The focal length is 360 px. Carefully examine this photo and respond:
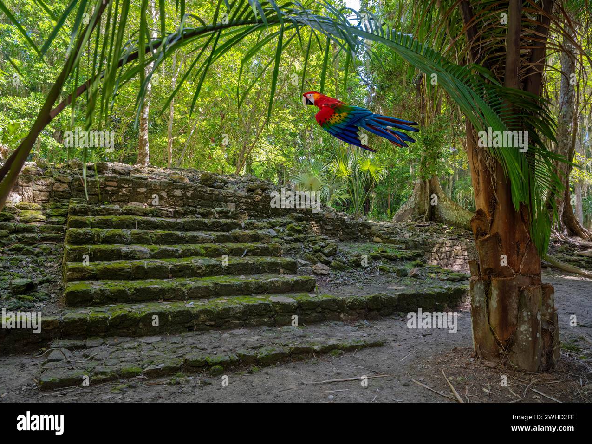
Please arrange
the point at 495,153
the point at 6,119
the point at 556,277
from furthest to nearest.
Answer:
the point at 6,119
the point at 556,277
the point at 495,153

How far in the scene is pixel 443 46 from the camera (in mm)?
2799

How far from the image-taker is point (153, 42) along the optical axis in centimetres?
113

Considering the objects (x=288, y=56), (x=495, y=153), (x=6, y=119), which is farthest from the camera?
(x=288, y=56)

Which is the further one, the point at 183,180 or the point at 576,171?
the point at 576,171

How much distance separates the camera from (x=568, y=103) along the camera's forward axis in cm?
872

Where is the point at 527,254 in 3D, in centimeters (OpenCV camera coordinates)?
(166, 23, 255)

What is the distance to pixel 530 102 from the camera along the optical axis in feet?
7.63

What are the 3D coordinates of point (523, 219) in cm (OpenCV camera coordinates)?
(164, -2, 257)

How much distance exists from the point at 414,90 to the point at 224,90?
6119 mm

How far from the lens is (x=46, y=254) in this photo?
4.94 metres

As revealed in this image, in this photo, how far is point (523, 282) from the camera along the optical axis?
2533 millimetres

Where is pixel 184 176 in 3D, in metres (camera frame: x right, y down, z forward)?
(-2.47, -1.01, 7.84)

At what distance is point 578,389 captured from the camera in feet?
7.84

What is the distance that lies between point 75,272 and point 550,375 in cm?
459

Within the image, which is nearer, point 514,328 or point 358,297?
point 514,328

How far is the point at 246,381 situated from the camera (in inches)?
110

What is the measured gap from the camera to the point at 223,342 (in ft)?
11.3

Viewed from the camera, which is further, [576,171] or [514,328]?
[576,171]

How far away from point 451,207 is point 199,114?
27.5 feet

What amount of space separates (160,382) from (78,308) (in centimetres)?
151

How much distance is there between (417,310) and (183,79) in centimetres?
478

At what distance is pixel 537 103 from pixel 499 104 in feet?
1.38
